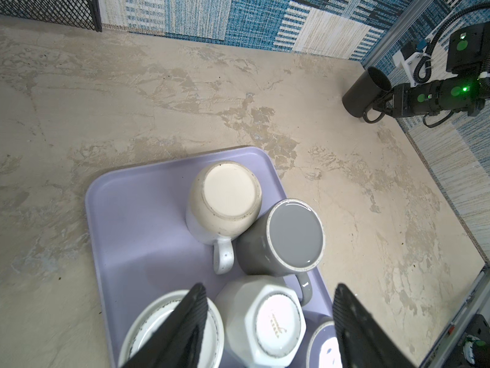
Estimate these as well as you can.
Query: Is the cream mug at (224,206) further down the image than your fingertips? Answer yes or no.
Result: No.
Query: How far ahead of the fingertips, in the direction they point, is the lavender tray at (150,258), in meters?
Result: The lavender tray at (150,258) is 0.129 m ahead.
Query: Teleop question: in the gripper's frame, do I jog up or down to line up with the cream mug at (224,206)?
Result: It's down.
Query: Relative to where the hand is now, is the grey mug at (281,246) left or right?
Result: Pretty sure it's right.
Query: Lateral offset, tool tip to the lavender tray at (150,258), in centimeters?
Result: I'd say 15.0 cm to the left.
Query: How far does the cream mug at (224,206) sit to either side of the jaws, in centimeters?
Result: About 5.1 cm to the left, I think.
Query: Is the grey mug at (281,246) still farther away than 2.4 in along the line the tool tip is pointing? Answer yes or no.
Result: yes
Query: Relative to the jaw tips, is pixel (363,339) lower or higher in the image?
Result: In the image, pixel (363,339) appears lower than the jaw tips.
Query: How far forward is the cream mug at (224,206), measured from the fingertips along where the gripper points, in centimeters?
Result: Around 12.9 cm forward.
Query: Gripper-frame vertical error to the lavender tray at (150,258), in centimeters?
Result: The gripper should go 11.3 cm down.
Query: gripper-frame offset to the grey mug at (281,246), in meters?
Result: It's 0.011 m to the right, 0.068 m down and 0.101 m forward in the gripper's frame.
